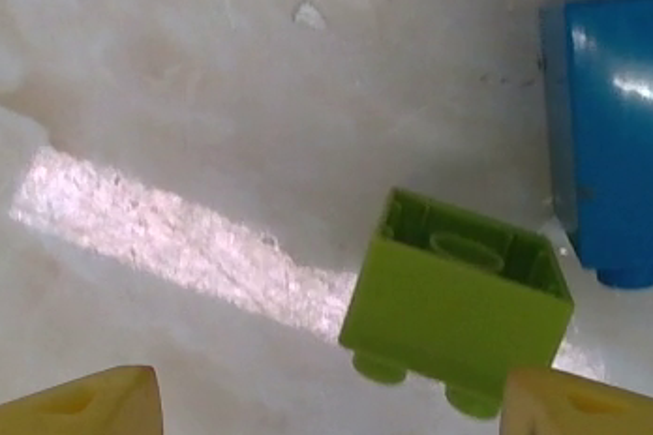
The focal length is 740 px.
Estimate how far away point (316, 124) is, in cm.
14.2
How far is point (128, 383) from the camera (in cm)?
8.3
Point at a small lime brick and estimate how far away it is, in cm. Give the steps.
Location: (458, 315)
Edges: (358, 275), (559, 343)
Size in pixels = √((559 − 358)² + (343 − 275)²) = 212 px
Actual size ≈ 3.1 cm
Distance = focal length × actual size / size in pixels = 740 × 3.1 / 212 = 10.8 cm
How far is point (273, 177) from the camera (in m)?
0.14
